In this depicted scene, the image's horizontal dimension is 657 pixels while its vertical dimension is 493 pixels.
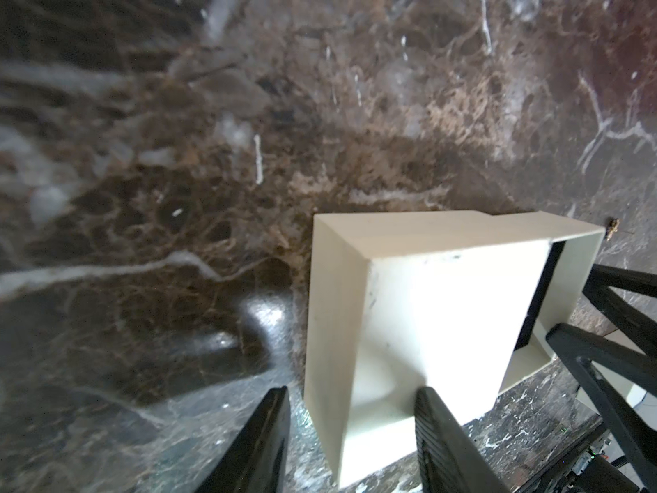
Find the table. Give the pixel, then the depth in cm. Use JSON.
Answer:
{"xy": [129, 213], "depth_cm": 7.4}

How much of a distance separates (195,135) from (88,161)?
0.023m

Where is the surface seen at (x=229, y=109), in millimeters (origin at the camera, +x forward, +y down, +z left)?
(74, -34, 25)

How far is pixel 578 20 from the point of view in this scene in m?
0.113

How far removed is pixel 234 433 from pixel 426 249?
0.100 metres

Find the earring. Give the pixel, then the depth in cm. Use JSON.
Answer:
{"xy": [612, 226], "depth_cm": 19.3}

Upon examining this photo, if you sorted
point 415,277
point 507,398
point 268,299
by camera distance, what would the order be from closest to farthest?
1. point 415,277
2. point 268,299
3. point 507,398

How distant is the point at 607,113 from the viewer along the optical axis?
145 millimetres

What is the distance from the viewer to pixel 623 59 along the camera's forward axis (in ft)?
0.442

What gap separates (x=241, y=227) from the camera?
0.086 metres

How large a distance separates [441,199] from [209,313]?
97 millimetres

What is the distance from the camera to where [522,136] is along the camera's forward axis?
0.123 metres

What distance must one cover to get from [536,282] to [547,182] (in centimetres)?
7.7

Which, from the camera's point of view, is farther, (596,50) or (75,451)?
(596,50)

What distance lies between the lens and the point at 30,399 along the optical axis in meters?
0.079

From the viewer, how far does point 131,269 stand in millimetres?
78

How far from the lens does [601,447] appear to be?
0.390m

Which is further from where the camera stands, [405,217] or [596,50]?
[596,50]

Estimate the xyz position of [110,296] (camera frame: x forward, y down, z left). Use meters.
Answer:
(0.078, 0.012, 0.058)
